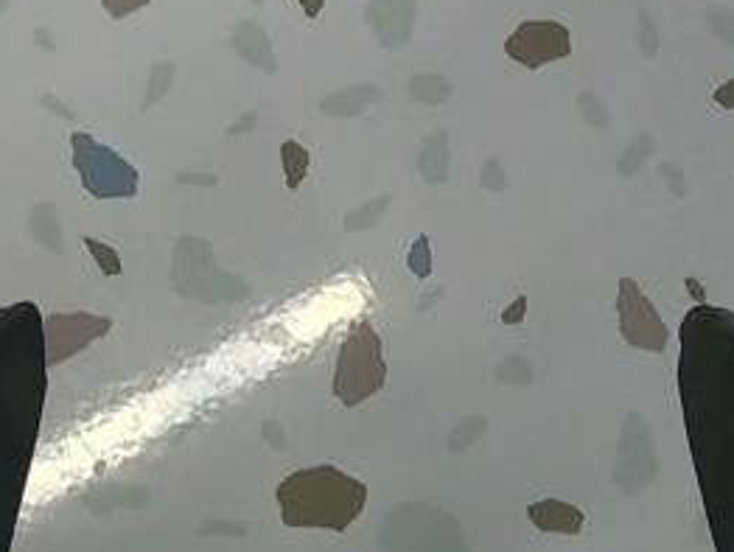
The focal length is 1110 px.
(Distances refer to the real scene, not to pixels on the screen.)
Point (438, 49) and point (351, 320): distance?

Between point (438, 49) and point (351, 320), the distance is 7.9 centimeters.

Point (556, 402) and point (385, 161): distance?

Between point (556, 402) and point (385, 161), the distance is 7.6 centimeters.

Point (693, 222) and point (553, 18): distance?

Between point (693, 222) and point (553, 18), the distance is 6.9 centimeters.

Does point (553, 18) sit beyond the 20 centimeters mark from the camera? Write 1 for yes and 0 for no.

1

Give me the depth of point (351, 320).

Relative to the camera, point (351, 320) sits at a depth of 27.9 centimeters.

Estimate depth: point (693, 222).

Point (693, 222) appears at a camera distance of 29.6 centimeters.

Range to point (385, 161)?

In camera coordinates, point (385, 161) has a depth of 29.0 centimeters.

